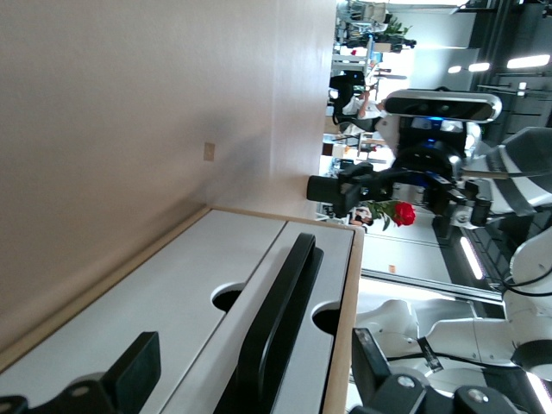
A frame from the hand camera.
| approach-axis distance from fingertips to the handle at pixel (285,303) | 5.8 centimeters |
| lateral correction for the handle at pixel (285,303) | right 1.4 centimeters |
